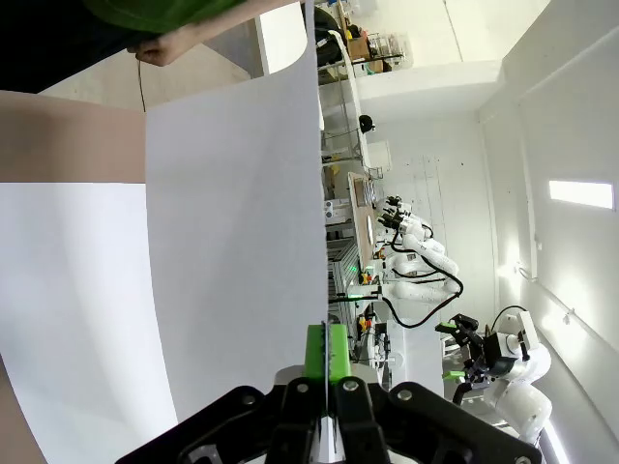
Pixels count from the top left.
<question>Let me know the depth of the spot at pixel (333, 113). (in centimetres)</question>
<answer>Estimated at 353.0 cm.</answer>
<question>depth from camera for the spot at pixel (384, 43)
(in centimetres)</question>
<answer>The spot at pixel (384, 43) sits about 368.6 cm away.</answer>
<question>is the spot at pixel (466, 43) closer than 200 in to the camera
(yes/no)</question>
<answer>Yes</answer>
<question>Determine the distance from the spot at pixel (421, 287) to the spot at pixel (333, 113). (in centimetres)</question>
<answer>Best guess: 226.0 cm.</answer>
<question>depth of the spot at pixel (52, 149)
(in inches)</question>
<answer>I'd estimate 8.5 in.</answer>
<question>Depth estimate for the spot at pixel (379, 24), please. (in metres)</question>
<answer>The spot at pixel (379, 24) sits about 4.071 m away.</answer>
